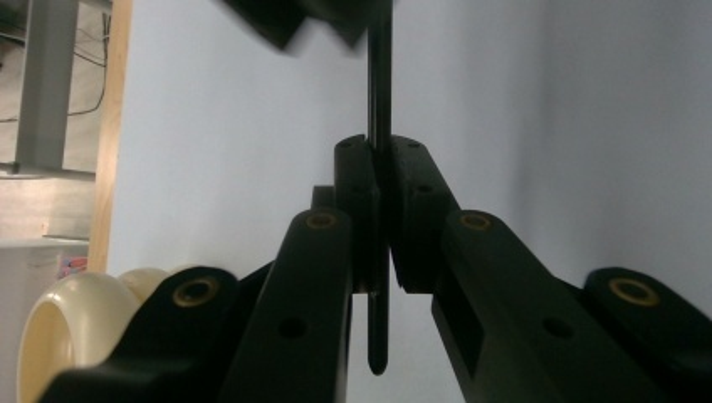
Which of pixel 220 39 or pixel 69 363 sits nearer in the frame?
pixel 69 363

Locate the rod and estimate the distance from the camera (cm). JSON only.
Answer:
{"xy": [380, 83], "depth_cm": 10.3}

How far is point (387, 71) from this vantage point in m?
0.103

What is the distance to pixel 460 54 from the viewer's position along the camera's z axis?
18.1 cm

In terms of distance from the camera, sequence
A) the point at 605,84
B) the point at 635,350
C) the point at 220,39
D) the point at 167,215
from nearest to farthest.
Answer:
the point at 635,350
the point at 605,84
the point at 220,39
the point at 167,215

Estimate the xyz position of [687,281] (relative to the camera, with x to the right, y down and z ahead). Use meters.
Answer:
(0.118, 0.028, 0.129)

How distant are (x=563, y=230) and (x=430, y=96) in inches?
3.54

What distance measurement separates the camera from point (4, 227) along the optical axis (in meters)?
2.797

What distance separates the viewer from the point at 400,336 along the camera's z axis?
0.612ft

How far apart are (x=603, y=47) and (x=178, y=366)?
0.595 ft

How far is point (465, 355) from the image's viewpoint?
75 mm

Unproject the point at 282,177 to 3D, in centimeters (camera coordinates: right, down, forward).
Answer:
(-4.8, -1.6, 24.0)

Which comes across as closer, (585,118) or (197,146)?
(585,118)

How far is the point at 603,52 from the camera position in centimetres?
14.8

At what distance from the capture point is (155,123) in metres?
0.339

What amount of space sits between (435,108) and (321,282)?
5.72 inches

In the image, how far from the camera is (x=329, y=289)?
62 mm

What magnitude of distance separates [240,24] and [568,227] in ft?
0.856
